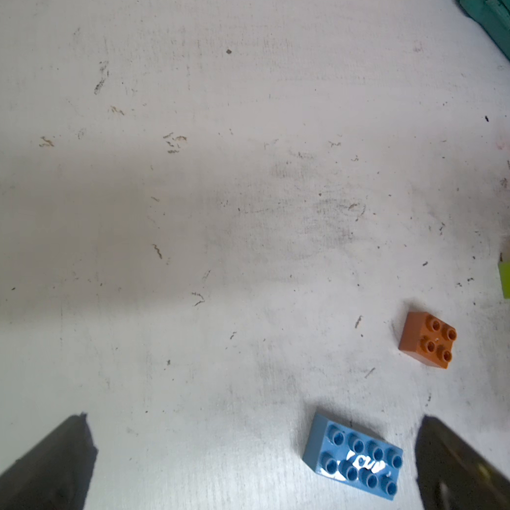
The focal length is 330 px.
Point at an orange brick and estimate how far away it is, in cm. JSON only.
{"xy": [427, 341], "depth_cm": 25.0}
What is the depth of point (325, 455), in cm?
21.8
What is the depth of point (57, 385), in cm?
19.8
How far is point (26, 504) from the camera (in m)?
0.069
